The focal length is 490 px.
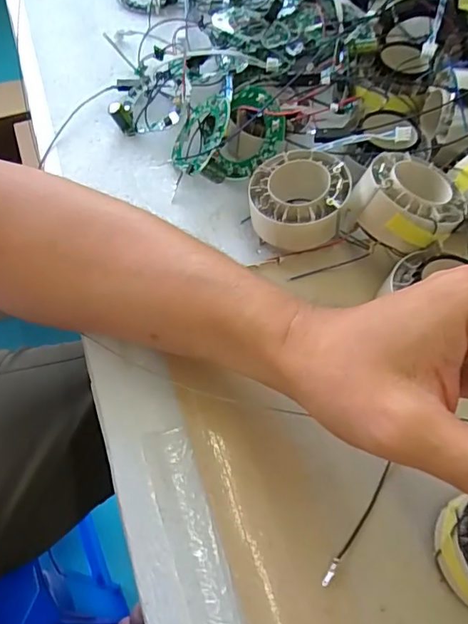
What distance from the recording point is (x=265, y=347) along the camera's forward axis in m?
0.234

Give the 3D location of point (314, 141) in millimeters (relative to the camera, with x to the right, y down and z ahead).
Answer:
(54, -123, 374)

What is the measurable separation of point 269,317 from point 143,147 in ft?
0.795

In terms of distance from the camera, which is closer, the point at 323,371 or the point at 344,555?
the point at 323,371

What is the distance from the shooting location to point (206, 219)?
37.3 centimetres

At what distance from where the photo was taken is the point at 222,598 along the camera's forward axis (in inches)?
9.77

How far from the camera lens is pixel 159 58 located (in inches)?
17.07

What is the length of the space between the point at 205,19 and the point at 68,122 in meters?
0.160

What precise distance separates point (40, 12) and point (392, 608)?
0.566 metres

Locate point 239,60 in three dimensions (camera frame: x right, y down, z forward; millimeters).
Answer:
(1, -204, 412)

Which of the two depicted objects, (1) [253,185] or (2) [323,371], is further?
(1) [253,185]

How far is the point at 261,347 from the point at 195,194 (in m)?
0.189

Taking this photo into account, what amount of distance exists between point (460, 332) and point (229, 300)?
0.320ft

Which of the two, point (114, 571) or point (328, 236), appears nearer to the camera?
point (328, 236)

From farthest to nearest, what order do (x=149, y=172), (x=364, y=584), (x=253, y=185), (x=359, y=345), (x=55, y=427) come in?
(x=55, y=427) > (x=149, y=172) > (x=253, y=185) > (x=364, y=584) > (x=359, y=345)

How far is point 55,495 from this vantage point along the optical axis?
18.70 inches

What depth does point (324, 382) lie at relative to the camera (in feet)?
0.675

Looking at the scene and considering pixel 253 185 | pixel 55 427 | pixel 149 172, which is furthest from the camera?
pixel 55 427

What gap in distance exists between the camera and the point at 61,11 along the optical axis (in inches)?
19.24

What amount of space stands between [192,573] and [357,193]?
0.844 ft

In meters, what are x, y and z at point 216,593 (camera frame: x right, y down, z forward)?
(-0.010, 0.148, 0.249)

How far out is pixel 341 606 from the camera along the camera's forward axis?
0.253 meters

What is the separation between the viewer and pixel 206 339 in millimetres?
252
